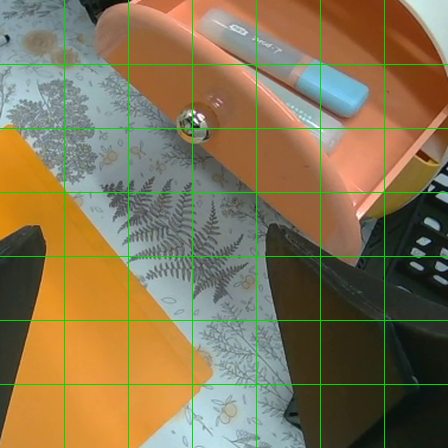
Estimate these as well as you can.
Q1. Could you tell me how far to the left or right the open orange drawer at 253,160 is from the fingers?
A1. Best guess: 0.052 metres right.

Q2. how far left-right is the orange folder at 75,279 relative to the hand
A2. Something like 0.073 metres left.

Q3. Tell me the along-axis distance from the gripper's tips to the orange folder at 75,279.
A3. The orange folder at 75,279 is 0.115 metres ahead.

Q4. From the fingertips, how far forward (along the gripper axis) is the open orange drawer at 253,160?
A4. Around 0.087 metres forward.

